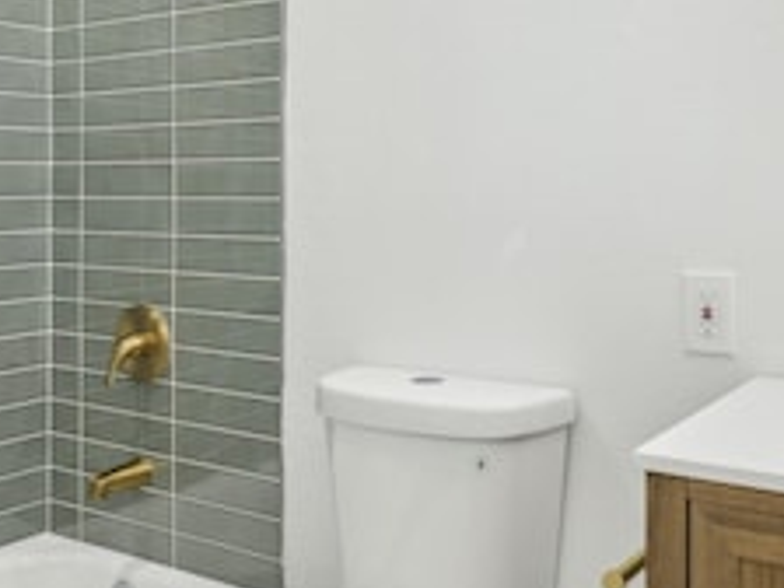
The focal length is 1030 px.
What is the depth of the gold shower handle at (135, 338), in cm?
222.5
